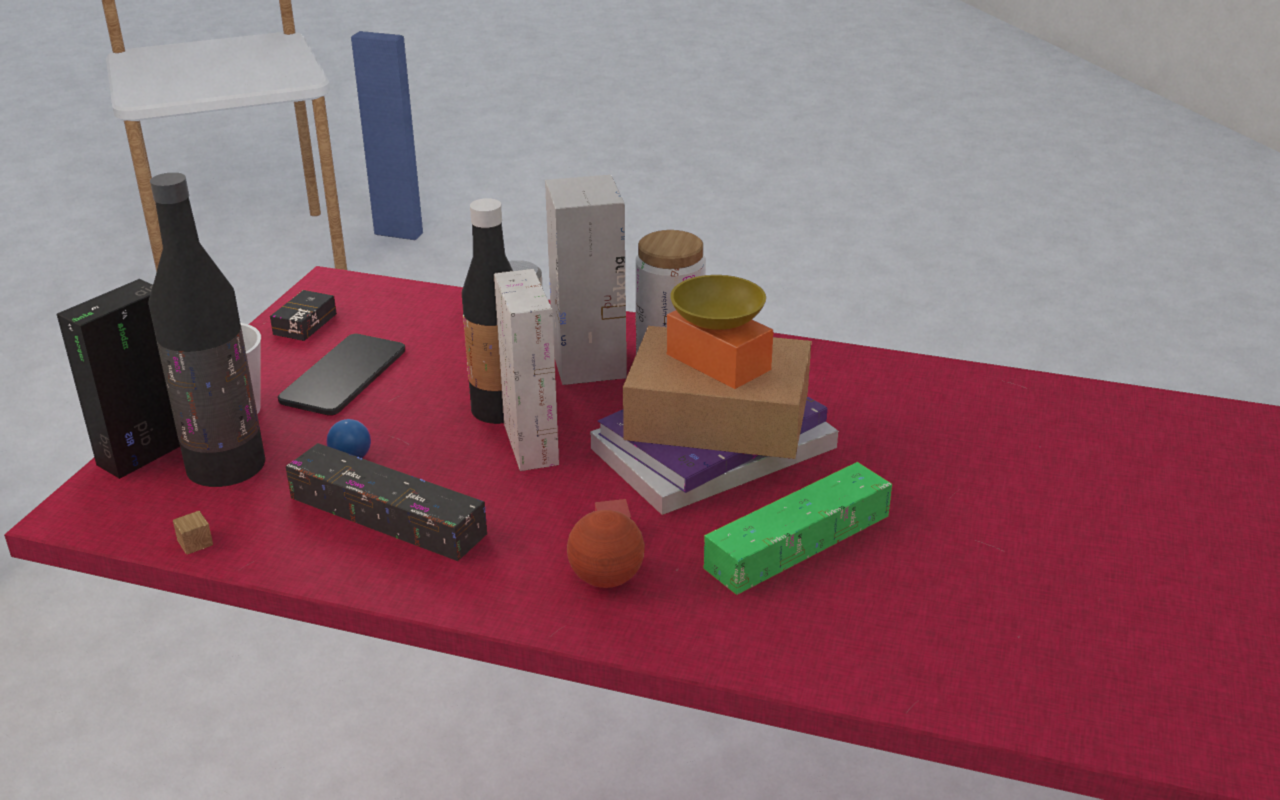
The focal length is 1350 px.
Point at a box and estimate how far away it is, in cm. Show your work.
Pixel: (303, 315)
Endpoints: (278, 335), (329, 295)
Size in pixels = √((329 - 278)² + (335 - 295)²) = 65 px
Actual size ≈ 7.6 cm
Depth = focal length · actual size / size in pixels = 1350 · 7.6 / 65 = 157.8 cm
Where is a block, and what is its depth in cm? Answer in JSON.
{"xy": [193, 532], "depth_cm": 120.0}
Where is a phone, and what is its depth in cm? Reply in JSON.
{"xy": [341, 374], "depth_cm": 145.7}
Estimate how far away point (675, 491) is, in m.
1.249
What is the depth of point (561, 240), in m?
1.362
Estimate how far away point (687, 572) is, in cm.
118.3
